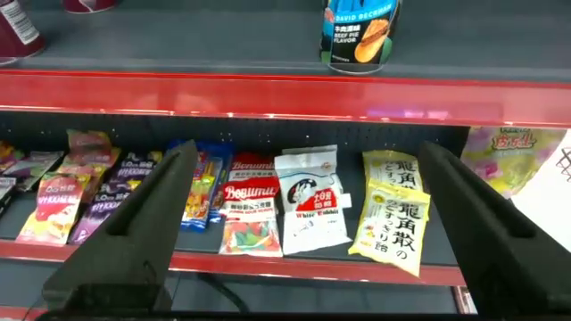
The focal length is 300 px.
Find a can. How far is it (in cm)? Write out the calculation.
Pixel: (359, 20)
Endpoints: (321, 37), (393, 37)
Size in pixels = 393 - 321 = 72 px
Actual size: about 6.1 cm
Distance from the camera = focal length * actual size / size in pixels = 300 * 6.1 / 72 = 25.4 cm
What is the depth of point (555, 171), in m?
0.641
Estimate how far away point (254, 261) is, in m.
0.593
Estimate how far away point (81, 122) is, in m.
0.773
